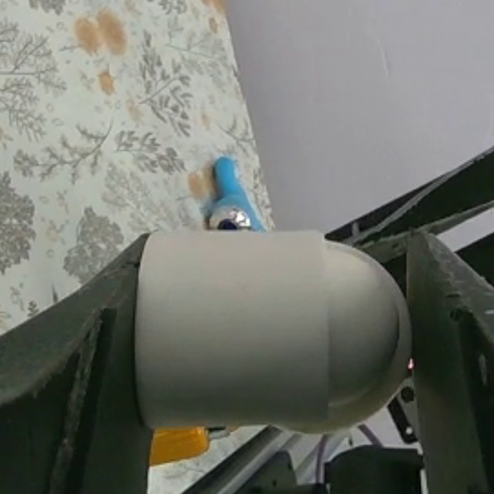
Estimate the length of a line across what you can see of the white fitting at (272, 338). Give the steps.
True size ≈ 3.2 cm
Edge pixels: (272, 232), (272, 423)
Apparent size = 423 - 232 = 191 px
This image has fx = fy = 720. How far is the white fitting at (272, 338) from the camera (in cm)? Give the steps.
Distance = focal length * true size / apparent size = 720 * 3.2 / 191 = 12.1 cm
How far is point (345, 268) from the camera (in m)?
0.122
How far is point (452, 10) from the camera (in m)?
0.837
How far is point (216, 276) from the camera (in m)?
0.117
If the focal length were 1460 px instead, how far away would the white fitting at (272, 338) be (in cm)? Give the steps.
Distance = focal length * true size / apparent size = 1460 * 3.2 / 191 = 24.5 cm
